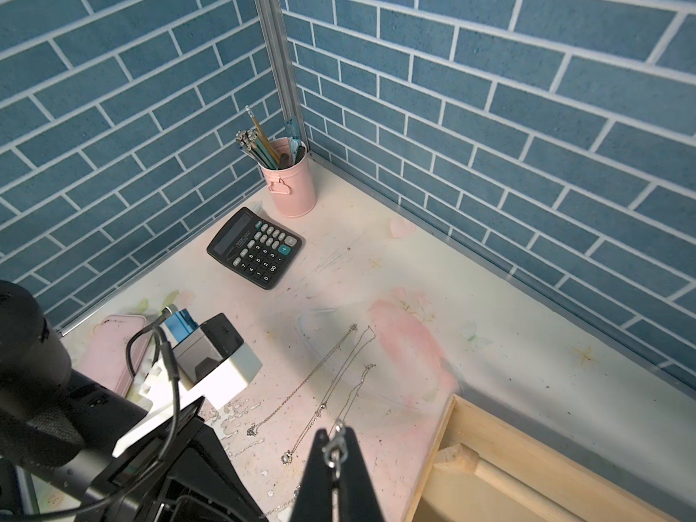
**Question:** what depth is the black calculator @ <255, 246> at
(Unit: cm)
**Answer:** 56.8 cm

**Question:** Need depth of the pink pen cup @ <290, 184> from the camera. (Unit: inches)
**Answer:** 21.8 in

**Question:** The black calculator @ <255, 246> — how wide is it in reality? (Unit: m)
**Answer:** 0.152 m

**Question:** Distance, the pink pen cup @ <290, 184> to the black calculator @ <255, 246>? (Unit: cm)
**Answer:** 12.9 cm

